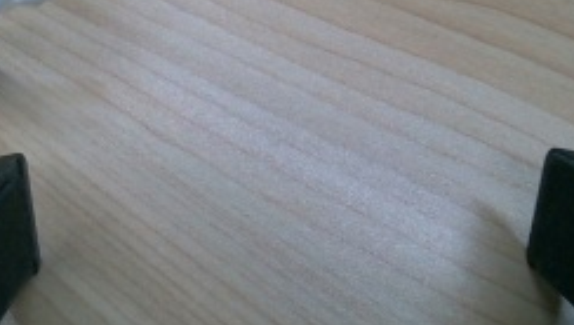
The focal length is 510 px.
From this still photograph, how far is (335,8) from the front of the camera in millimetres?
125

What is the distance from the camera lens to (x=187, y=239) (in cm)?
10.1

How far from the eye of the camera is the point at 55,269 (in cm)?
9.6

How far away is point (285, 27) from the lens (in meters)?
0.122

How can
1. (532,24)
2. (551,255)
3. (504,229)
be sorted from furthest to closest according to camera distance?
(532,24)
(504,229)
(551,255)

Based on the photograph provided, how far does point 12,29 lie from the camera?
11.5 centimetres

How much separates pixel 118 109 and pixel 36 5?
0.036m

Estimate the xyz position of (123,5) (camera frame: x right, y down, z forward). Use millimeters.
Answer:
(-40, -38, 119)

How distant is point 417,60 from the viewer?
0.399 ft

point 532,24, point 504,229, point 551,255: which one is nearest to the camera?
point 551,255

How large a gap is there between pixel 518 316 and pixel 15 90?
0.114 meters

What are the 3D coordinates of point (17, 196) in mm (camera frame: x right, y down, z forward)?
(-41, 5, 75)

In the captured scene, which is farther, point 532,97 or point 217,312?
point 532,97

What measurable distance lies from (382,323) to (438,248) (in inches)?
0.75

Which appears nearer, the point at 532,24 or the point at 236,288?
the point at 236,288

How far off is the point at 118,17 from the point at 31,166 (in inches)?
1.61

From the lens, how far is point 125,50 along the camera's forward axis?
0.379 feet

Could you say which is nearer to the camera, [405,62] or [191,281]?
[191,281]

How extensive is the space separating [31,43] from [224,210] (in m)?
0.062

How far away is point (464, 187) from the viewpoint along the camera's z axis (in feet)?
0.363

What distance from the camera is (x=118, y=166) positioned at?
4.14 inches

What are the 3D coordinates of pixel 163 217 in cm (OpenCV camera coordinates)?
(-2.5, 1.1, 10.2)
